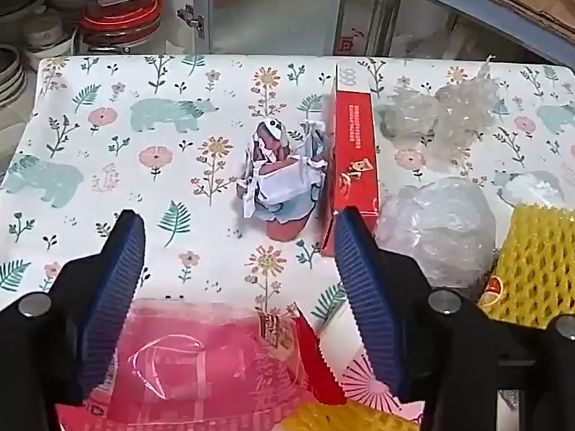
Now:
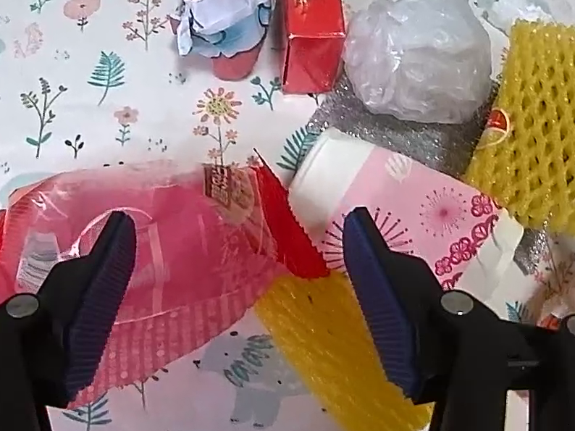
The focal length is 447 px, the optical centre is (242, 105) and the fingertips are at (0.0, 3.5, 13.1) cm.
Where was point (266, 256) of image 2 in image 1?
[297, 386]
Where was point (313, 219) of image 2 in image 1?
[337, 360]
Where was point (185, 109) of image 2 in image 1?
[238, 259]
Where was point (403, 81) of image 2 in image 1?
[420, 254]
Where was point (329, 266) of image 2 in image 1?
[347, 395]
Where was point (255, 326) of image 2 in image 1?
out of view
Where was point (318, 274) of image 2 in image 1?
[337, 402]
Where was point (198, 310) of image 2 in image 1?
[233, 422]
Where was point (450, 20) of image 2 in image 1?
[462, 206]
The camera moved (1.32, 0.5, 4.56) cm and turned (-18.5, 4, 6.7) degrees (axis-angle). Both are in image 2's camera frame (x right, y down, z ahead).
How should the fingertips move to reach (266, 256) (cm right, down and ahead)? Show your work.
Match in image 1: (297, 386)
Lens distortion: too large to triangulate
Estimated depth ≈ 14.1 cm
Right of the camera ≈ 0.8 cm
Down from the camera ≈ 5.0 cm
From the fingertips = (right, down, depth) − fingertips = (0.8, 5.0, 14.1) − (0.0, 3.5, 13.1) = (0.8, 1.5, 1.0) cm
Would the fingertips close on that exact spot? maybe
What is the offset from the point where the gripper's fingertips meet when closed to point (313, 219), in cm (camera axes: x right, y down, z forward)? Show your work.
Match in image 1: (337, 360)
Lens distortion: too large to triangulate
Estimated depth ≈ 15.0 cm
Right of the camera = (x − centre x) × depth ÷ focal length = (313 − 242) × 15.0 ÷ 447 = 2.4 cm
Down from the camera = (y − centre y) × depth ÷ focal length = (219 − 105) × 15.0 ÷ 447 = 3.8 cm
From the fingertips = (right, down, depth) − fingertips = (2.4, 3.8, 15.0) − (0.0, 3.5, 13.1) = (2.4, 0.3, 1.9) cm
Would the fingertips close on that exact spot? no
